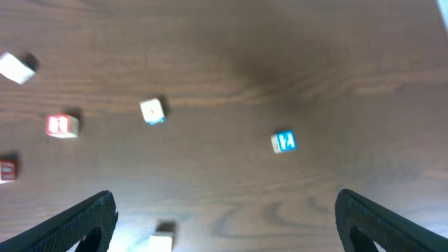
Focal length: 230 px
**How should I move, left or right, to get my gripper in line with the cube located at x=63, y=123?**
Should be left.

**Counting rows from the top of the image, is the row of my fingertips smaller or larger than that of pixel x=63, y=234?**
The row number is smaller for the fingertips.

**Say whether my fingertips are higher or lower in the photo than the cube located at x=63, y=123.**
The fingertips are lower in the photo.

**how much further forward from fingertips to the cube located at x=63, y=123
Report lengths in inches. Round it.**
10 inches ahead.

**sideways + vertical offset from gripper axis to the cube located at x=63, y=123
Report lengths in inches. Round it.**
It's 10 inches left and 3 inches down.

